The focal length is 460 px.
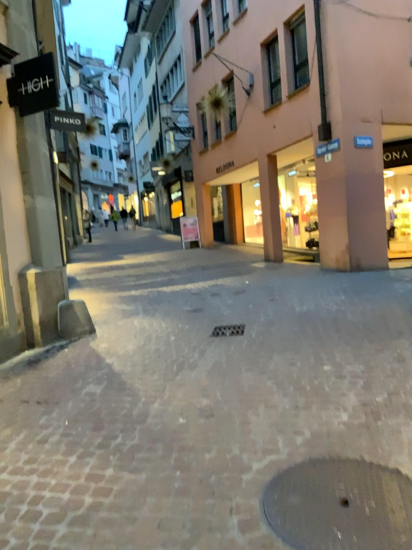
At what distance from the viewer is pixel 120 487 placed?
223 centimetres

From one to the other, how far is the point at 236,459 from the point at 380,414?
0.92m

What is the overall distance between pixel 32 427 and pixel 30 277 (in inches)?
89.1

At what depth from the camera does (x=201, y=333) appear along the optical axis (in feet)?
15.1

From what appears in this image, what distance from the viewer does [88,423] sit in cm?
294

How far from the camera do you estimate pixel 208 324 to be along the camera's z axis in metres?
4.89

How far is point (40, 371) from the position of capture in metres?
4.00

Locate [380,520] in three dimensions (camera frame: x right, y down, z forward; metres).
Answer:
(0.69, 0.99, 1.81)

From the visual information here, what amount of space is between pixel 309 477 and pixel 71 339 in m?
3.24

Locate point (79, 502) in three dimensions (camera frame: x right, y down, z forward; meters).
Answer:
(-0.58, 1.09, 2.13)

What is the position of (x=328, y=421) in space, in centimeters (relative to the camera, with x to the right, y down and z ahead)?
(72, 88, 267)

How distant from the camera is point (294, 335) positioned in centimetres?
439

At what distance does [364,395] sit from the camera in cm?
294

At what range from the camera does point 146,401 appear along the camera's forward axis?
321cm

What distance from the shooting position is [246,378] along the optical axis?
11.4ft

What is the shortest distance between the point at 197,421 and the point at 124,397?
693mm

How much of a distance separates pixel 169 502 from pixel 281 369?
5.65ft
